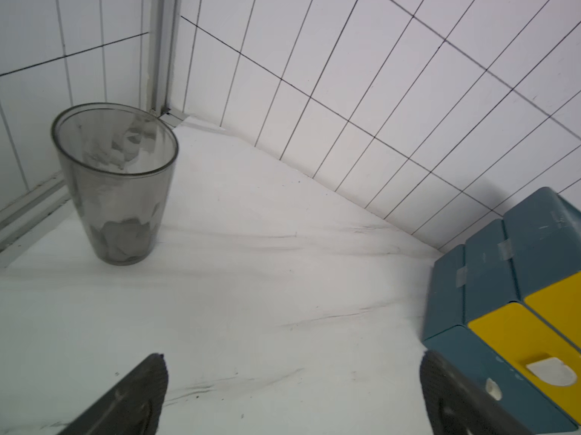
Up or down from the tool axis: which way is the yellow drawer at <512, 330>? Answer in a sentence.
To aim directly at the yellow drawer at <512, 330>, the end effector must shift, in its own frame, down.
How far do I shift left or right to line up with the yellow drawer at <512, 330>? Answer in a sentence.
The lateral offset of the yellow drawer at <512, 330> from the gripper fingertips is 274 mm to the right.
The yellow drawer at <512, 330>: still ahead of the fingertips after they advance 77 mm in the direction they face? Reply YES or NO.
YES
